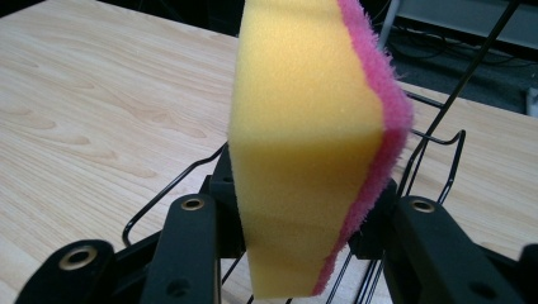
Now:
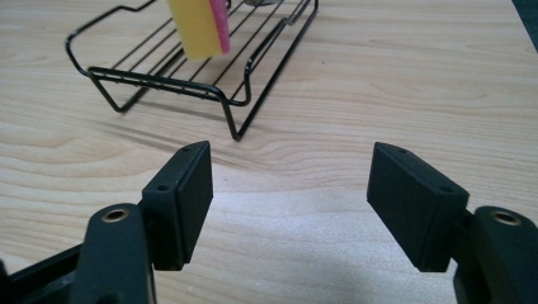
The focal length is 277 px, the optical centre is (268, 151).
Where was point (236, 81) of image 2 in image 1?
hidden
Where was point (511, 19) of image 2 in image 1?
out of view
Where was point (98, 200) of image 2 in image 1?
out of view
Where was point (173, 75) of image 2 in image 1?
hidden
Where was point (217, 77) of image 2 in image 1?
hidden
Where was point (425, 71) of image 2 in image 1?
out of view
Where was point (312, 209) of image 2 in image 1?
out of view
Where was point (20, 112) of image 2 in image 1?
[48, 237]
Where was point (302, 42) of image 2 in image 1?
hidden
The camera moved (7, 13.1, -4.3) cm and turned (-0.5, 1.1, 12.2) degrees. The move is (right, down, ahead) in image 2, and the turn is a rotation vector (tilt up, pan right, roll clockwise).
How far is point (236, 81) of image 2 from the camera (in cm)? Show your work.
Same point in image 1: hidden, so can't triangulate
Depth ≈ 23.2 cm
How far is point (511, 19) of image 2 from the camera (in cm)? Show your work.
Same point in image 1: out of view, so can't triangulate
Depth ≈ 24.0 cm
